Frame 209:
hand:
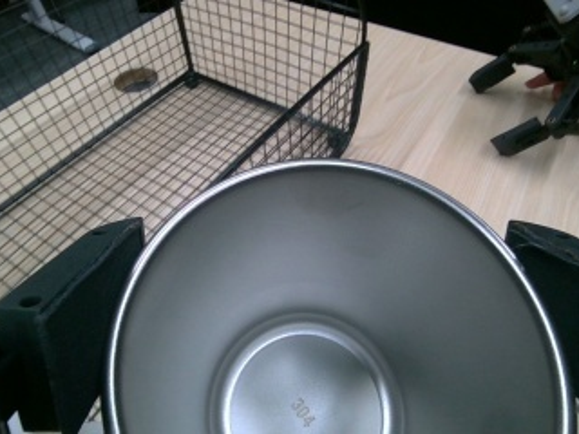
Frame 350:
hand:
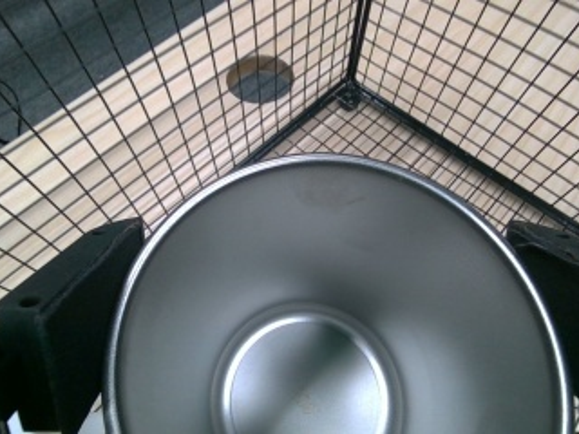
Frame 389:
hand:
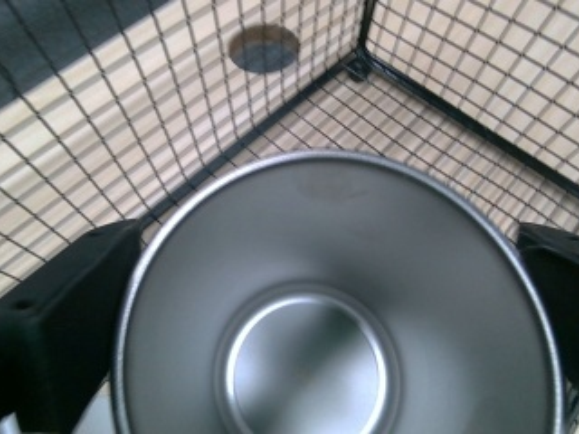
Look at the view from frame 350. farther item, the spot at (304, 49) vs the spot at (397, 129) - the spot at (304, 49)
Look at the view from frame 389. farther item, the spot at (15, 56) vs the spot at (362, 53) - the spot at (15, 56)
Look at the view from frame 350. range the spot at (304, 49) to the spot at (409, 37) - 9 centimetres
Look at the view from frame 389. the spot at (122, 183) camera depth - 22 centimetres
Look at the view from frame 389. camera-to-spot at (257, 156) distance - 23 centimetres
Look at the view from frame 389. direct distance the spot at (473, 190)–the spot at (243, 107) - 14 centimetres
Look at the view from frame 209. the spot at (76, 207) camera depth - 33 centimetres
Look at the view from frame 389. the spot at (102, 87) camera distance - 25 centimetres
